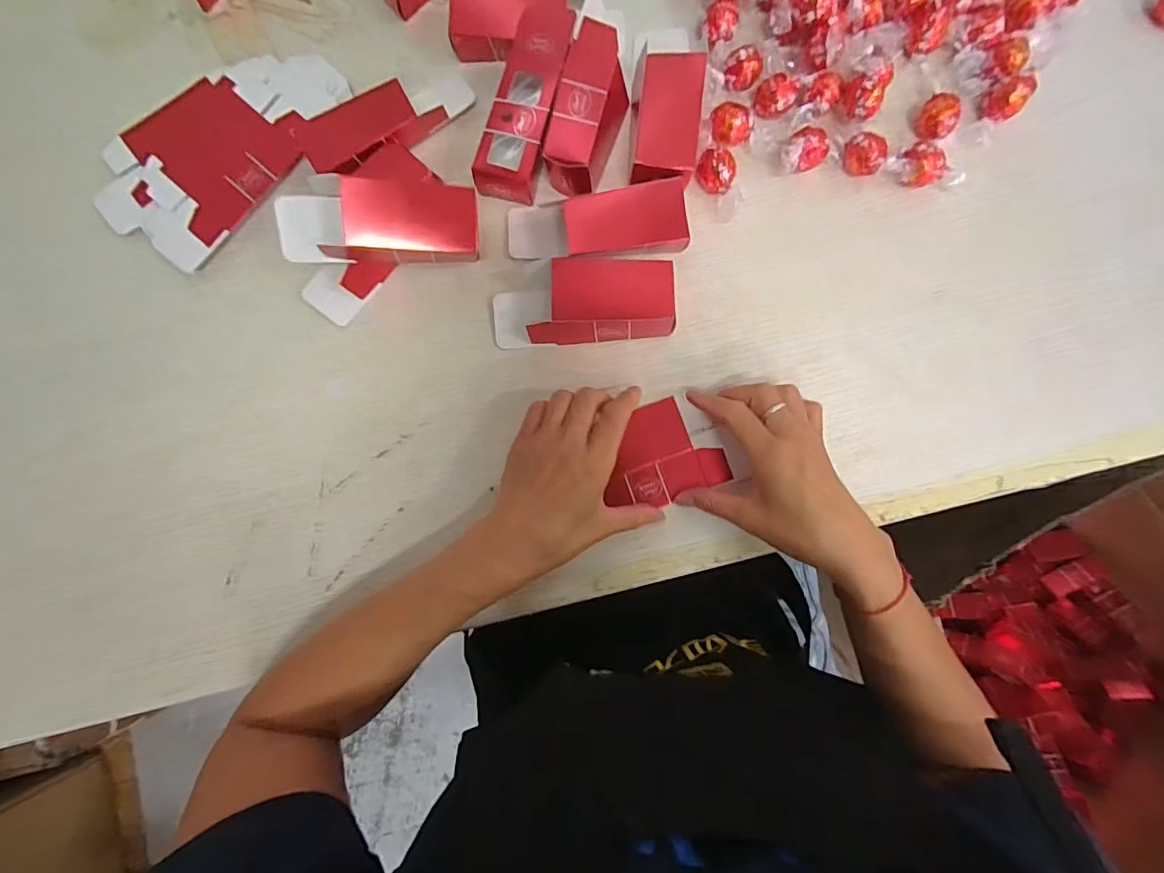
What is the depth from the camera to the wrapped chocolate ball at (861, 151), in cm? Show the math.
Opposite edges: (840, 154), (888, 154)
Real span parallel to the image plane ~ 3.7 cm
Span in the image = 888 - 840 = 48 px
Focal length ~ 500 px
Depth = focal length * real span / span in the image = 500 * 3.7 / 48 = 38.5 cm
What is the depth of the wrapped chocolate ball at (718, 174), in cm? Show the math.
Opposite edges: (715, 146), (715, 195)
Real span parallel to the image plane ~ 3.7 cm
Span in the image = 195 - 146 = 49 px
Depth = focal length * real span / span in the image = 500 * 3.7 / 49 = 37.8 cm
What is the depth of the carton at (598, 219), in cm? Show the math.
Opposite edges: (507, 228), (686, 214)
Real span parallel to the image plane ~ 13.8 cm
Span in the image = sqrt((686 - 507)**2 + (228 - 214)**2) = 180 px
Depth = focal length * real span / span in the image = 500 * 13.8 / 180 = 38.3 cm
